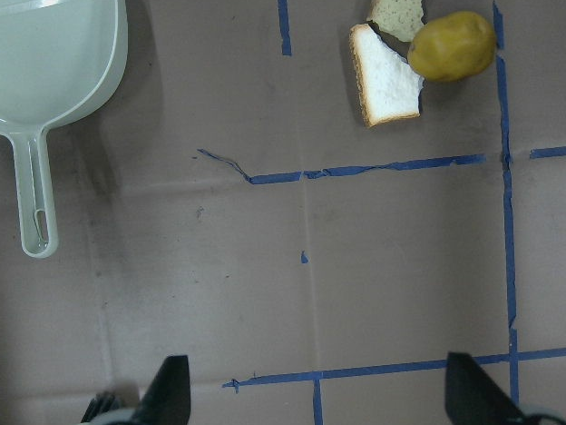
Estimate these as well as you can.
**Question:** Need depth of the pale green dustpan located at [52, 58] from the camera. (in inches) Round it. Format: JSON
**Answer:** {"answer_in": 19}

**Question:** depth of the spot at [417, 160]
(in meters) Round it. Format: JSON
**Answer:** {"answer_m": 0.48}

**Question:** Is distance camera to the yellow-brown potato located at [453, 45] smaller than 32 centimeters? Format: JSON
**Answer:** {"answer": false}

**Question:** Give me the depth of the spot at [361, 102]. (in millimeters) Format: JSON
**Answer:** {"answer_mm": 467}

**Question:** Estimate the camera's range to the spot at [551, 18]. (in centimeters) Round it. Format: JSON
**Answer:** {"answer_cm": 47}

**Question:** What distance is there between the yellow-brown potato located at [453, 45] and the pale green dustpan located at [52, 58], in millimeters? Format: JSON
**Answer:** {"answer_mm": 429}

